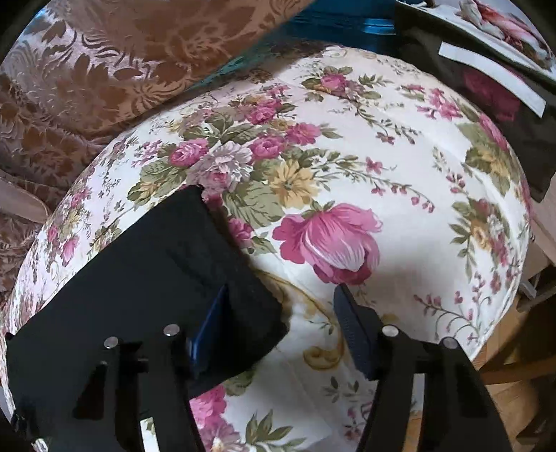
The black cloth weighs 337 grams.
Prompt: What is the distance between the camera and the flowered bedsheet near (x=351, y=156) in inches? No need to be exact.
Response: The flowered bedsheet near (x=351, y=156) lies at roughly 7 inches from the camera.

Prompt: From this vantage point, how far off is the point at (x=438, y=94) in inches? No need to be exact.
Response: The distance between the camera and the point at (x=438, y=94) comes out to 7 inches.

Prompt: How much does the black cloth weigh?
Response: The black cloth weighs 337 grams.

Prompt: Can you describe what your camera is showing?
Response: My dark gripper fingers are over a folded black cloth lying on white fabric with pink flowers, with a brown patterned fabric at the upper left.

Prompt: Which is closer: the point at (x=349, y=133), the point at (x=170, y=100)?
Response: From the camera's viewpoint, the closer of the point at (x=349, y=133) and the point at (x=170, y=100) is the point at (x=349, y=133).

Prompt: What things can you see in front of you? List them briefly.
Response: Black cloth, floral fabric, brown patterned fabric, metal ring, gripper fingers

